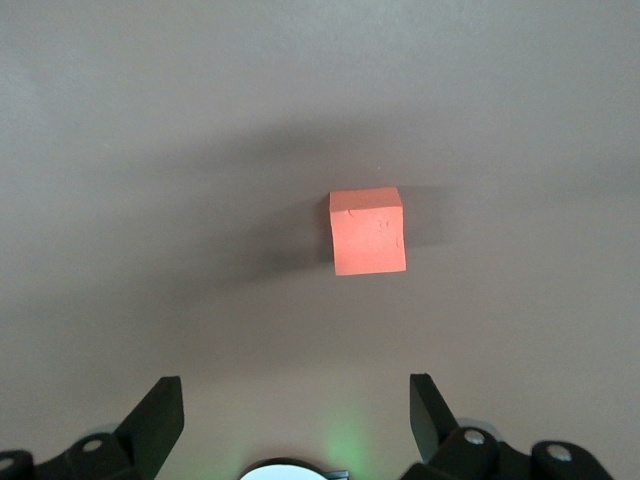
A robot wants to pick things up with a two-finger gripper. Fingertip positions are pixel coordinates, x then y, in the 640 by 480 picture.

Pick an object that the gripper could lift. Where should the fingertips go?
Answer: [[322, 231], [411, 223]]

